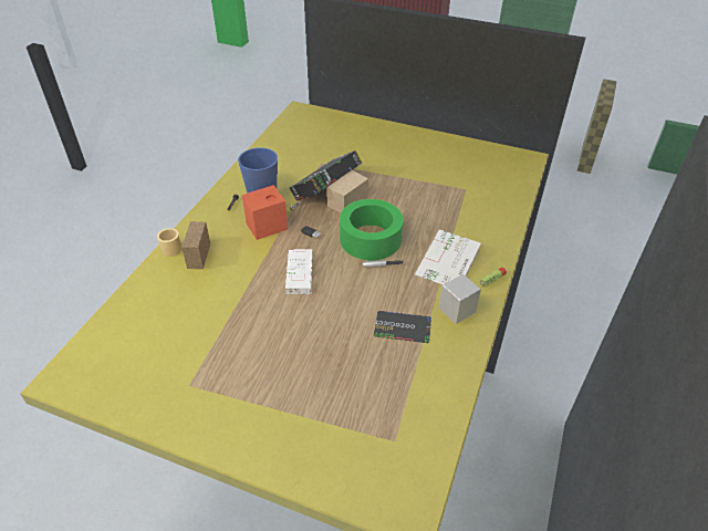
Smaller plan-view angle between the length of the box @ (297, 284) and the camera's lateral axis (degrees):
89 deg
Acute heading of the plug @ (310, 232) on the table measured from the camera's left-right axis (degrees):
34 deg
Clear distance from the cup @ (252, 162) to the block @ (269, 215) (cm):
1 centimeter
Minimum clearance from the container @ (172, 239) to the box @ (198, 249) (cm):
2 centimeters
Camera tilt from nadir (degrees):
46 deg
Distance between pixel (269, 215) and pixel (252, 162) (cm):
13 centimeters
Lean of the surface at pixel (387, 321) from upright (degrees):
90 deg
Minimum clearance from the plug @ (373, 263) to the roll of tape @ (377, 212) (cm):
1 centimeter
